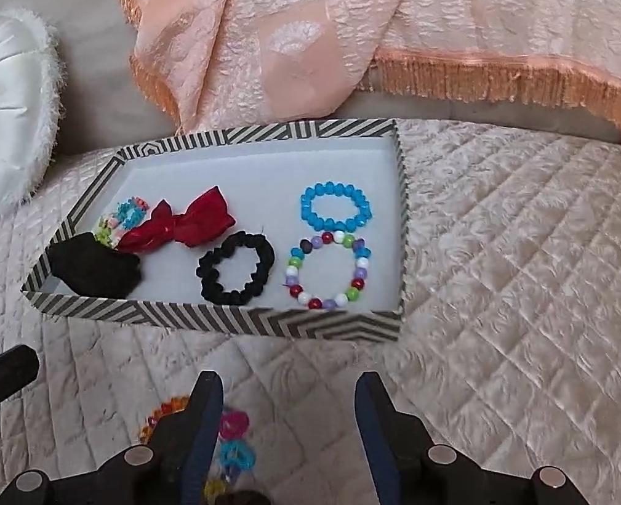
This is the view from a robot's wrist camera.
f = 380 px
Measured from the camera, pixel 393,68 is 38.3cm away.
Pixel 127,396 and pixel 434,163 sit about 34.3cm from each other.
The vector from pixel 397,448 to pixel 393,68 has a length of 40.1cm.
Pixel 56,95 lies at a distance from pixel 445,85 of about 52.5cm.
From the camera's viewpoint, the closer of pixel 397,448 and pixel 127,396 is pixel 397,448.
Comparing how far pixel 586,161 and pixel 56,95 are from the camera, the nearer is pixel 586,161.
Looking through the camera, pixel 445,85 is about 37.8cm away.
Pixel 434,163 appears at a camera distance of 36.2cm.
